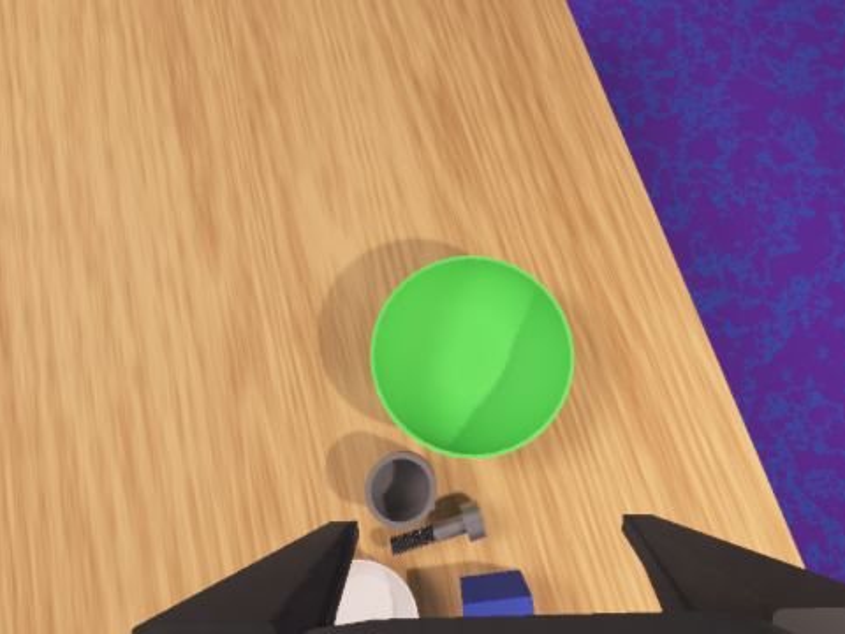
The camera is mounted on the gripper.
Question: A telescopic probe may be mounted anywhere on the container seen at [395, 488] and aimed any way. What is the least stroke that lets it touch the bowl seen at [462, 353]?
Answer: 0.5 inches.

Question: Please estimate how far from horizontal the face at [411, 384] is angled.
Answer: 43°.

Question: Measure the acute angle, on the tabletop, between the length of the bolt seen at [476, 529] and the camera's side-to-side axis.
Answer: 16°.

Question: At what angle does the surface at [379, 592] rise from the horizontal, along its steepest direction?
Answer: 2°.

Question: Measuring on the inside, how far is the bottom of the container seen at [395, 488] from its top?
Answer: 1.4 inches.

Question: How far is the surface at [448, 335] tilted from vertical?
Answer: 87°.

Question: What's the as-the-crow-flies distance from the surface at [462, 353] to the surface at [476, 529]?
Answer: 5.9 inches.

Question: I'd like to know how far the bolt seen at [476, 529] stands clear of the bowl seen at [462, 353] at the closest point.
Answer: 1.9 inches.

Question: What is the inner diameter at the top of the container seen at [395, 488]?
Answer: 1.9 inches.

